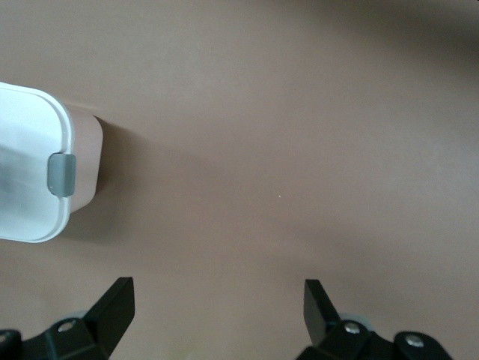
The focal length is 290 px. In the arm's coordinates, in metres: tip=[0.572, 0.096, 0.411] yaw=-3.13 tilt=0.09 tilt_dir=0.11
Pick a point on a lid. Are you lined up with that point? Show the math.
Lid: pixel (37, 159)
Where the gripper would land: (252, 185)
Gap right in the image ≈ -0.313 m
Gap up in the image ≈ 0.063 m
Image right, in the arm's axes = (cos(yaw), sin(yaw)) = (cos(-3.13), sin(-3.13)) = (-1.000, -0.012)
Image up, in the arm's axes = (-sin(yaw), cos(yaw)) = (0.012, -1.000)
Move = gap right * image right + gap up * image up = -0.313 * (-1.000, -0.012) + 0.063 * (0.012, -1.000) = (0.314, -0.059) m
Goal = tip + move = (0.572, 0.096) + (0.314, -0.059) = (0.886, 0.037) m
Length of the move = sqrt(0.314^2 + (-0.059)^2) = 0.319 m
Lined up (within 0.02 m)? 0.319 >= 0.02, so no
